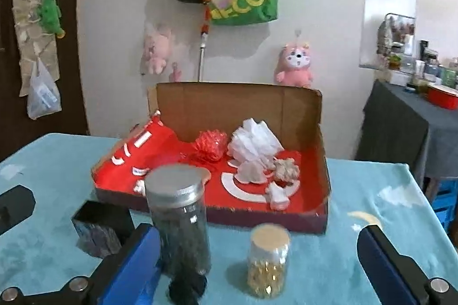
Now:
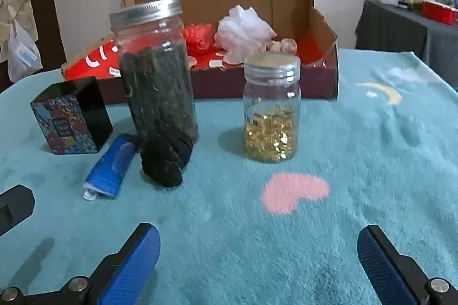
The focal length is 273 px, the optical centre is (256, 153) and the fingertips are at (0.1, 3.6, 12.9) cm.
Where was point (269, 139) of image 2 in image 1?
[263, 282]
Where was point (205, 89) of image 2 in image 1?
[217, 219]
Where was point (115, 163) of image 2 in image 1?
[147, 287]
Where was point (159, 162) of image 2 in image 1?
[183, 299]
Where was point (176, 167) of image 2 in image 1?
[195, 302]
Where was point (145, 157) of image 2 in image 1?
[173, 291]
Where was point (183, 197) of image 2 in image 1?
out of view
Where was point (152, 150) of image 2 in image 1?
[179, 290]
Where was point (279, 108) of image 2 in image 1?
[273, 263]
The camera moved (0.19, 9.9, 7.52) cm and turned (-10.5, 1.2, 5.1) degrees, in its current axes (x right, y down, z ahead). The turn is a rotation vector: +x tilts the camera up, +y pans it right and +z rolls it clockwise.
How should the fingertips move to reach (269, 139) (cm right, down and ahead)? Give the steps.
In image 1: (263, 282)
Lens distortion: too large to triangulate
Depth by eye ~ 20.5 cm
Right of the camera = (x - centre x) * depth / focal length = (269 - 256) * 20.5 / 273 = 1.0 cm
Down from the camera = (y - centre y) * depth / focal length = (139 - 153) * 20.5 / 273 = -1.1 cm
Offset = (right, down, depth) - fingertips = (1.0, -1.1, 20.5) - (0.1, 3.6, 12.9) = (0.9, -4.7, 7.6) cm
If I closed now, would that point be between the fingertips? no
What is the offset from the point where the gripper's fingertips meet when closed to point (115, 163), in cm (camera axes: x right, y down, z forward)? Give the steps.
In image 1: (147, 287)
Lens distortion: too large to triangulate
Depth by eye ~ 19.8 cm
Right of the camera ~ -11.4 cm
Down from the camera ~ 0.9 cm
Offset = (right, down, depth) - fingertips = (-11.4, 0.9, 19.8) - (0.1, 3.6, 12.9) = (-11.5, -2.7, 6.9) cm
If I closed now, would that point be between the fingertips? no
